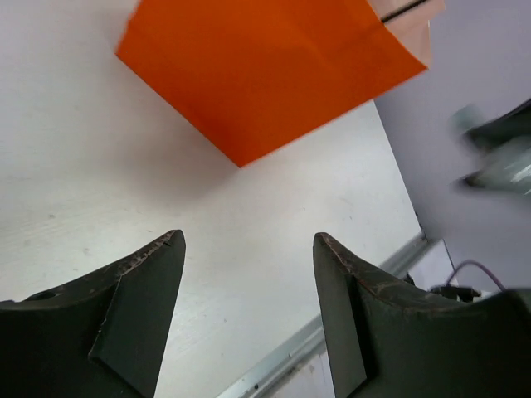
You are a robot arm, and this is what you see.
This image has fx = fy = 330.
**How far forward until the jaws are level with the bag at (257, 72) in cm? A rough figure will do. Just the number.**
21

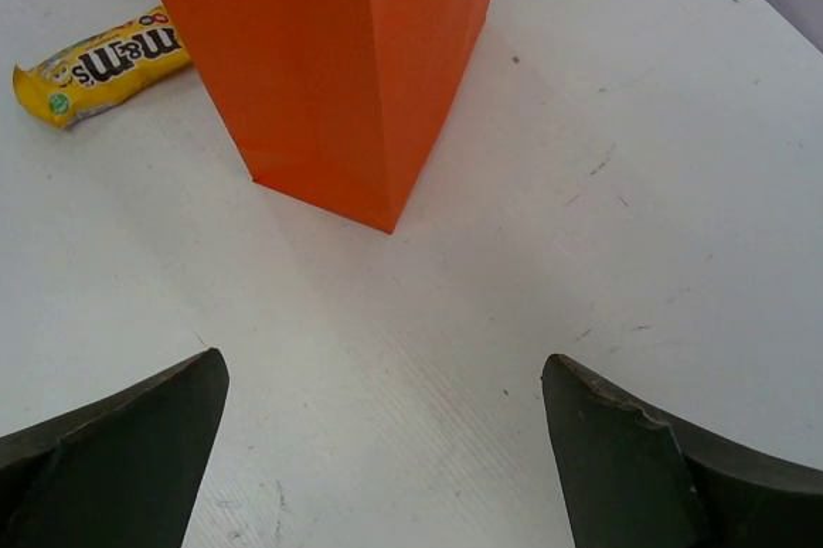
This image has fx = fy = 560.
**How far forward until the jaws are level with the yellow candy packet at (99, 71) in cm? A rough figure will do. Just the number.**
30

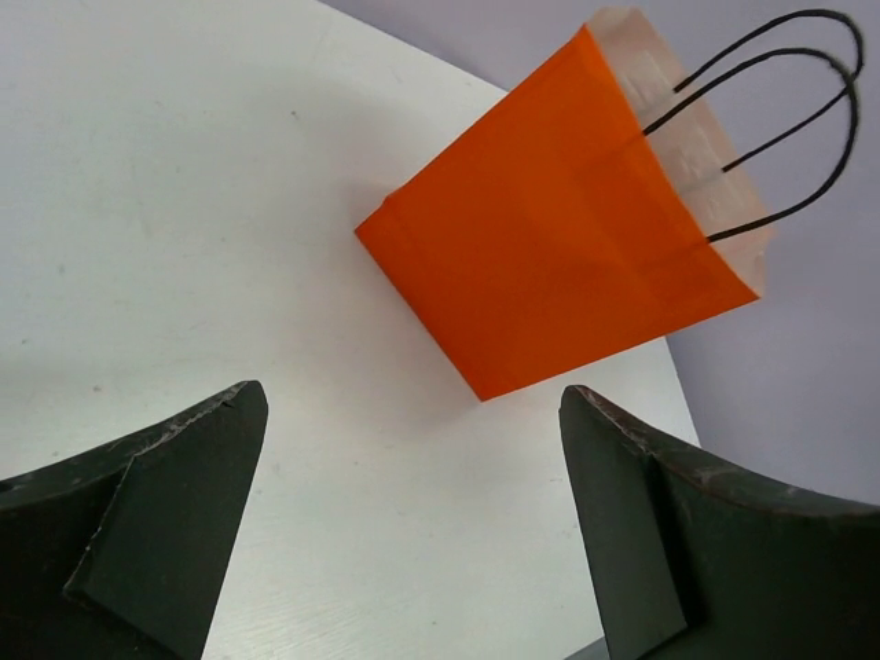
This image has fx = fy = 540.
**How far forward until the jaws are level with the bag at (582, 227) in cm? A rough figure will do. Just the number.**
21

